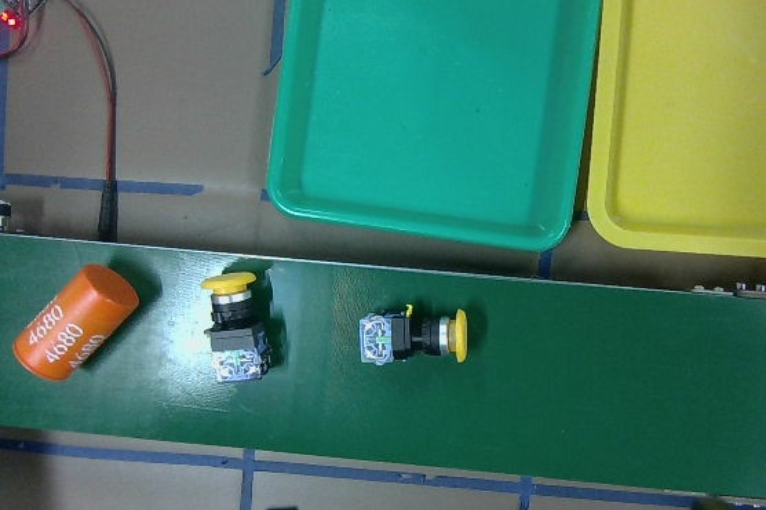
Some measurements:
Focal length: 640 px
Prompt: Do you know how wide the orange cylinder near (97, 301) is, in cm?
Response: Measured across, the orange cylinder near (97, 301) comes to 4.7cm.

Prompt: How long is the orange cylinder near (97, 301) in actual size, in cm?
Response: The length of the orange cylinder near (97, 301) is about 9.4cm.

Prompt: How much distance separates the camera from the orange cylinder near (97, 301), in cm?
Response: The distance between the lens and the orange cylinder near (97, 301) is 46.4cm.

